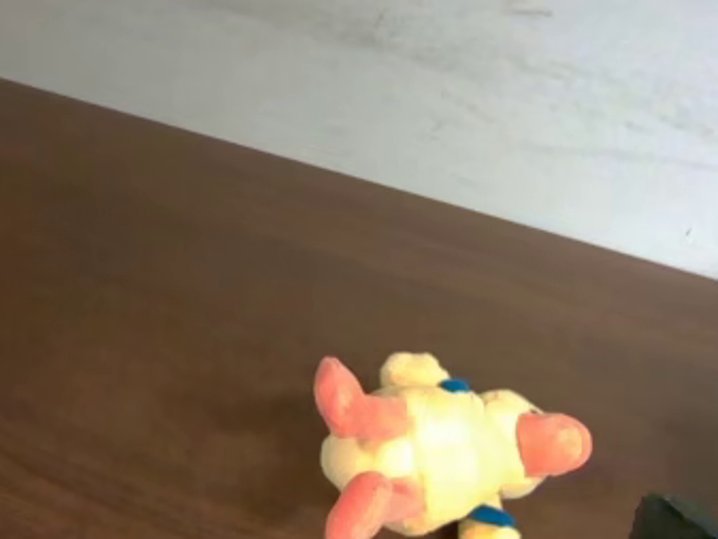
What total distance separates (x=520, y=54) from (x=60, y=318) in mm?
405

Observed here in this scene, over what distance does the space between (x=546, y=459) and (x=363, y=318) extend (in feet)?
0.576

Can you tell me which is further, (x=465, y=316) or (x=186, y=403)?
(x=465, y=316)

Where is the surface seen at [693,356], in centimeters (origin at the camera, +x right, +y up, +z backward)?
(23.1, -6.1, -49.4)

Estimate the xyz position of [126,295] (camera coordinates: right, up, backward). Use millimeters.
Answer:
(-143, -16, -416)

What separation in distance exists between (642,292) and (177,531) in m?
0.419

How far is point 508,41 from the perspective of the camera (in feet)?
1.862

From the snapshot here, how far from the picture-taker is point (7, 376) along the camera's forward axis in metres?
0.335

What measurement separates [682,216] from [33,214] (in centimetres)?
51.4

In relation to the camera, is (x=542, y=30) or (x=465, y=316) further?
(x=542, y=30)

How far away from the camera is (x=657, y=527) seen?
91 millimetres

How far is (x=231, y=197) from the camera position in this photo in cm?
56.0

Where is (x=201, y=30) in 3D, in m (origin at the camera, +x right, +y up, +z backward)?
(-0.143, 0.215, -0.620)

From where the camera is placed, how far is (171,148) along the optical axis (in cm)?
62.0

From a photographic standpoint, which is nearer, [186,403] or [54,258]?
[186,403]

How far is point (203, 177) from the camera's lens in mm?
581

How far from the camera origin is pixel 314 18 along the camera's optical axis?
594mm

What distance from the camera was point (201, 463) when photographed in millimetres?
316

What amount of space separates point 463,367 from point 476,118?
0.845ft

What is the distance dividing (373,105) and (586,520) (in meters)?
0.395

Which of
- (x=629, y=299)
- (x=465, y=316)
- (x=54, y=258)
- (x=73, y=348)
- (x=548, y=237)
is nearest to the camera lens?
(x=73, y=348)

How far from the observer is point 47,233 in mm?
456

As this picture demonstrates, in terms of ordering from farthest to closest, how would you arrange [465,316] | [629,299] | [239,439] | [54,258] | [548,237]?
[548,237] > [629,299] > [465,316] > [54,258] > [239,439]
